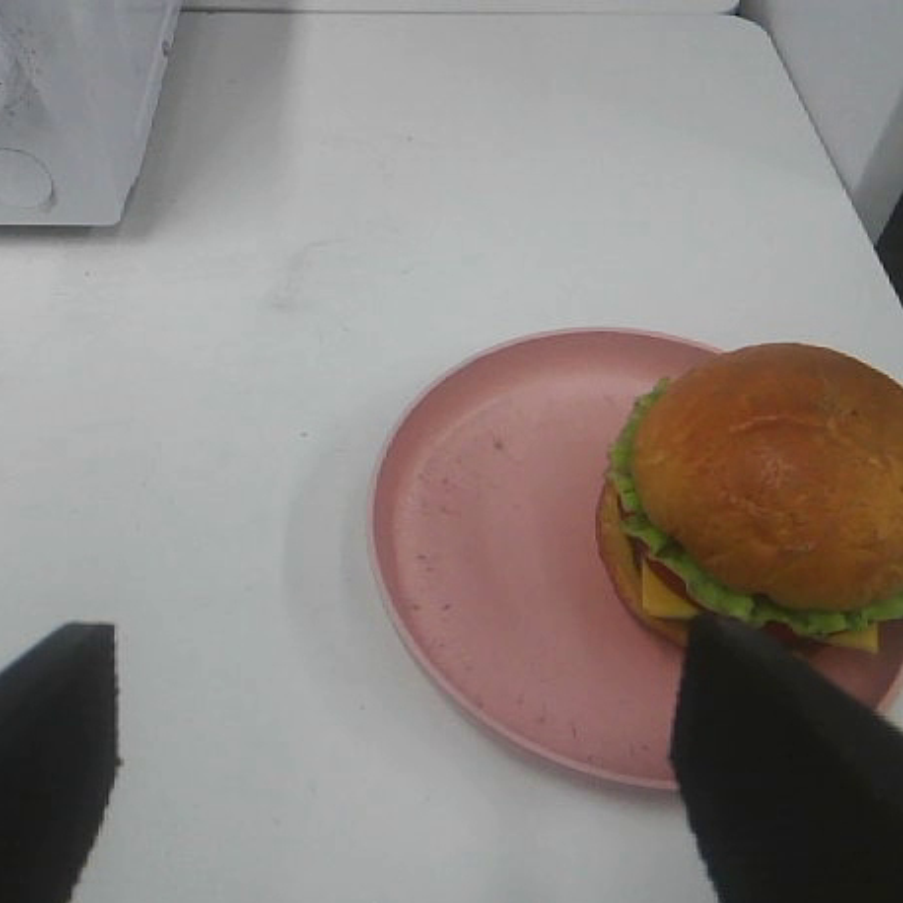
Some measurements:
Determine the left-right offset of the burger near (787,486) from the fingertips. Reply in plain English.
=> With respect to the gripper tips, the lateral displacement of the burger near (787,486) is 0.124 metres right.
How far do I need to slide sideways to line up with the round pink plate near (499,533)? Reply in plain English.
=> Measured sideways from the fingers, the position of the round pink plate near (499,533) is 0.048 metres right.
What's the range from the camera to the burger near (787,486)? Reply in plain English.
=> In camera coordinates, the burger near (787,486) has a depth of 0.307 metres.
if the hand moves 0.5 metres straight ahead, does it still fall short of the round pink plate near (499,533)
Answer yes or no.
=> No.
